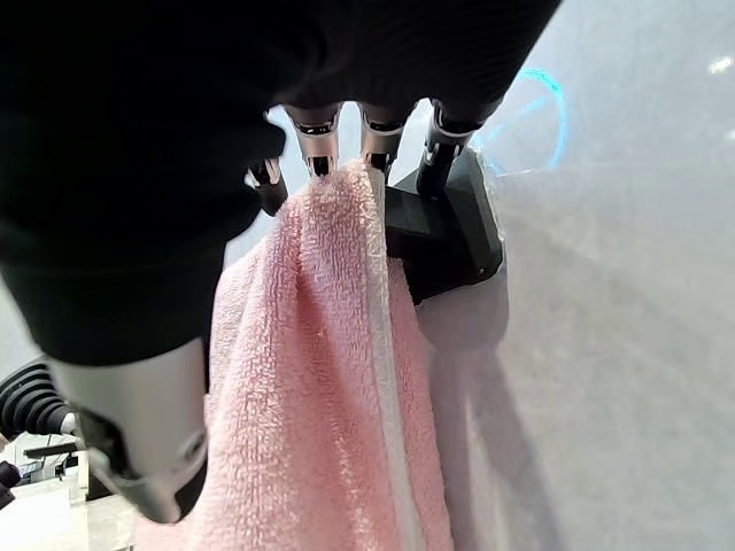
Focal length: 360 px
Of the spot at <463, 80> and the spot at <93, 447>, the one with the larger depth is the spot at <463, 80>.
Measured from the camera, the farther of the spot at <673, 423> and the spot at <534, 459> is the spot at <534, 459>.
Of the spot at <459, 200> and the spot at <361, 18>, the more distant from the viewpoint is the spot at <459, 200>.
